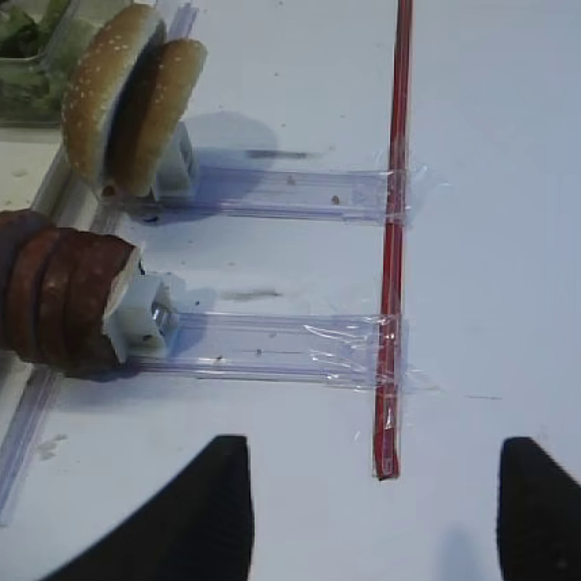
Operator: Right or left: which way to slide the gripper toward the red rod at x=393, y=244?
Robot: It's right for the red rod at x=393, y=244.
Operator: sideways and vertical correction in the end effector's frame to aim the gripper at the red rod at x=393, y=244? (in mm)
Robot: You'd move 11 millimeters to the right and 27 millimeters down.
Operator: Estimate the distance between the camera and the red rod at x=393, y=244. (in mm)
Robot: Maybe 359 millimeters.
